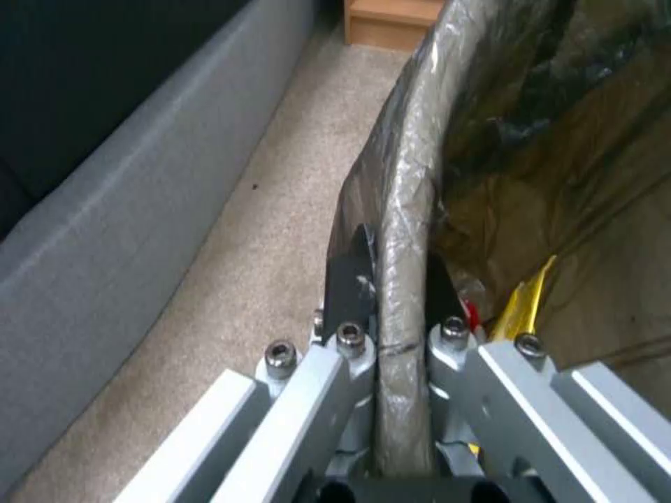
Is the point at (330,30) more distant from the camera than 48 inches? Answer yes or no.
no

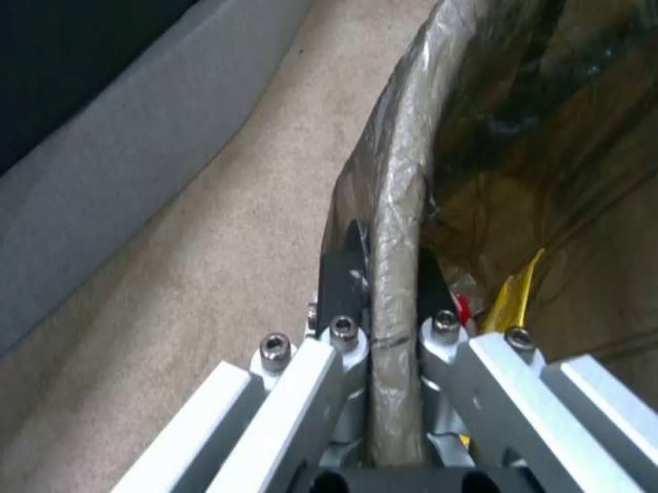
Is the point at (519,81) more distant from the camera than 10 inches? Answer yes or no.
no

